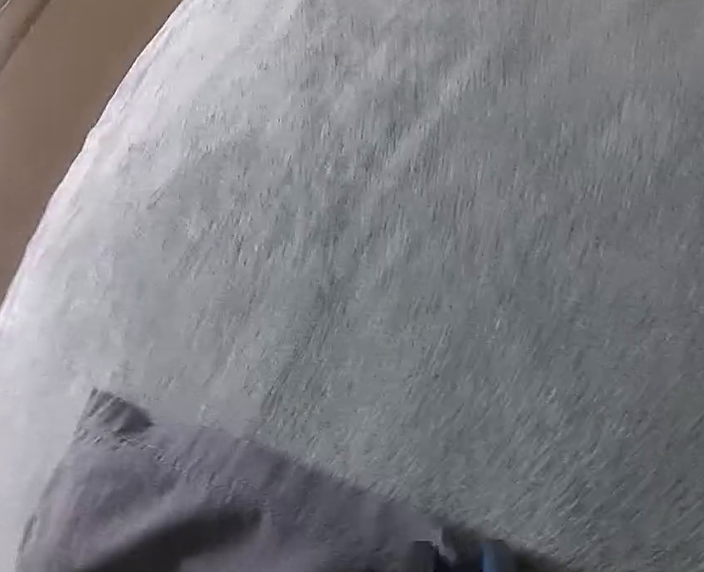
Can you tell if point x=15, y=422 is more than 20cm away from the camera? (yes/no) yes
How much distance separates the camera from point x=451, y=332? around 17.6cm
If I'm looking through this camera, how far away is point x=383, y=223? around 21.7cm
